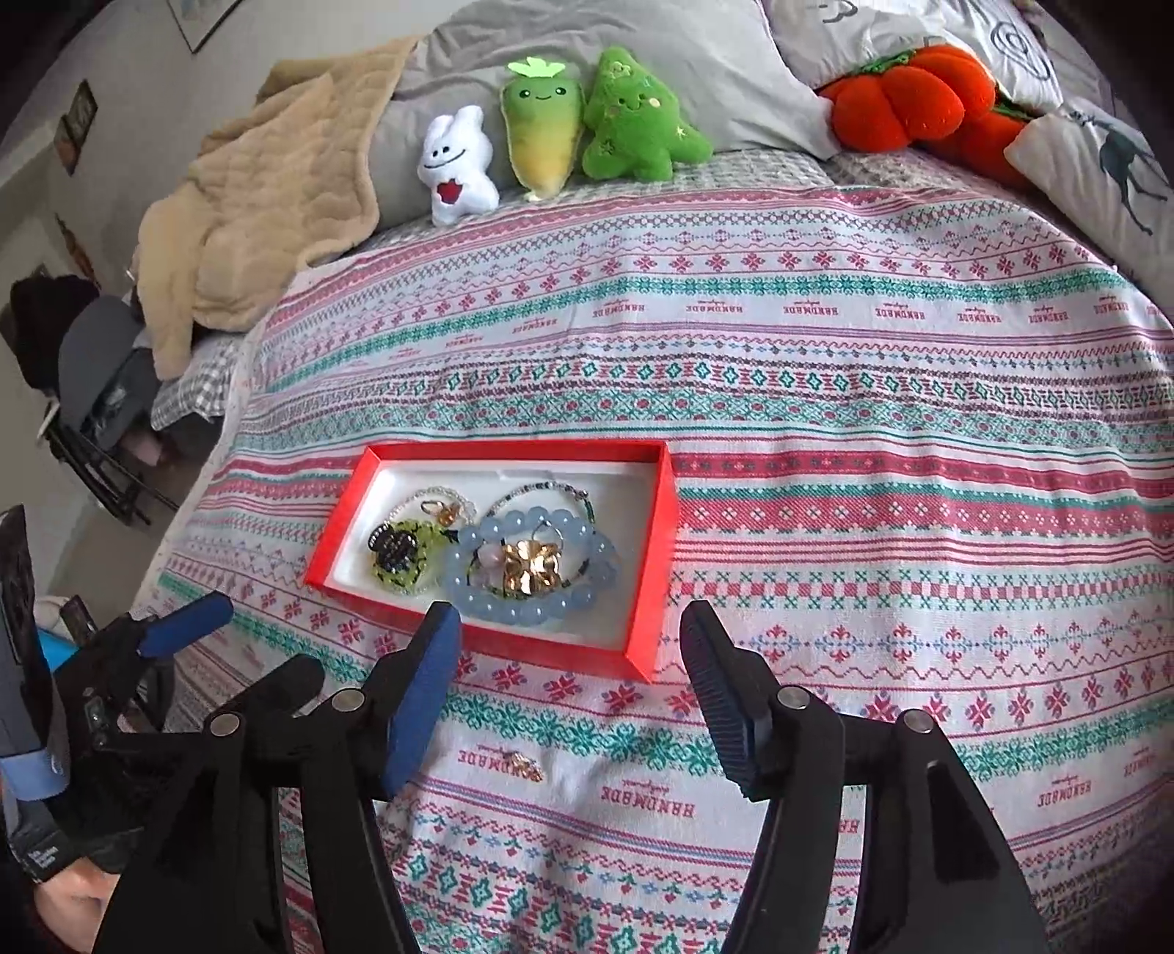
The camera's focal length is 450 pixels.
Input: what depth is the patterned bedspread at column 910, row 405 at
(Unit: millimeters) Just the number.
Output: 213
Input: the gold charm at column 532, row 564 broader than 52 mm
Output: no
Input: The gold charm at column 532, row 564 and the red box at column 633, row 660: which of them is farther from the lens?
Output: gold charm
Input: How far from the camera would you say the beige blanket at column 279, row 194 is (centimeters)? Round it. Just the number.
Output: 63
